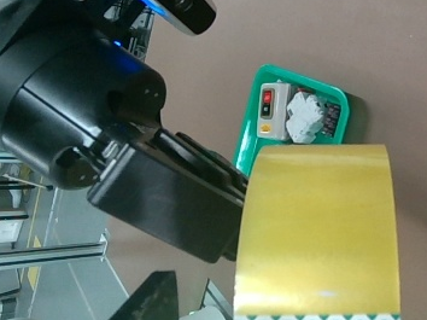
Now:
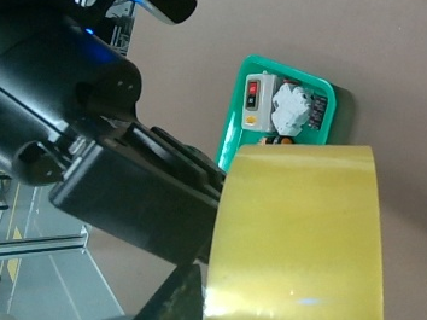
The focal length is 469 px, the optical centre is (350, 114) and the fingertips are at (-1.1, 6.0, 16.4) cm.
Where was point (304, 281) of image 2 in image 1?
[326, 268]
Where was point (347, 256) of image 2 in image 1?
[366, 246]
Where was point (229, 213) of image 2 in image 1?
[255, 208]
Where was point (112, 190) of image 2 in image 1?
[144, 190]
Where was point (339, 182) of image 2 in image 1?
[357, 179]
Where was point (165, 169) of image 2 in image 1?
[192, 171]
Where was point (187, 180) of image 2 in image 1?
[212, 181]
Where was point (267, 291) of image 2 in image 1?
[292, 277]
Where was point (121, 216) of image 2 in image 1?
[152, 215]
